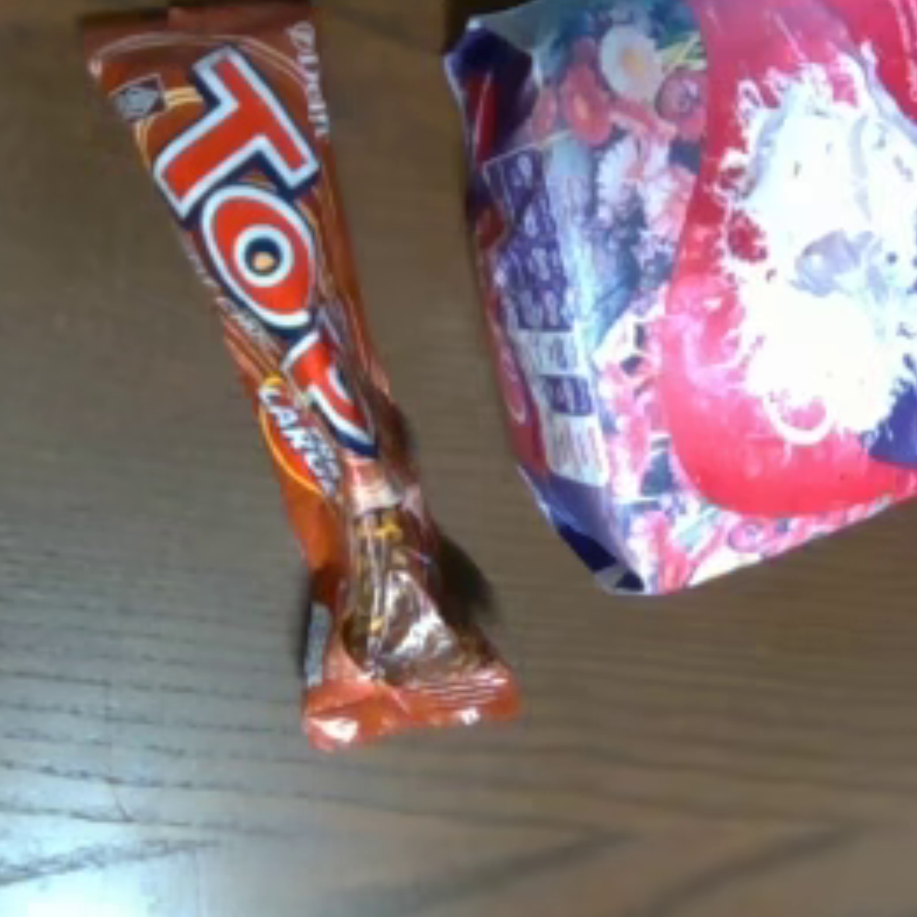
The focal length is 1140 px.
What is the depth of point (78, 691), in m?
0.271
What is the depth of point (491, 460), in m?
0.293
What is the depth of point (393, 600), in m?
0.258
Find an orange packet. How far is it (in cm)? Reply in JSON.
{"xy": [204, 71], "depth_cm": 23.4}
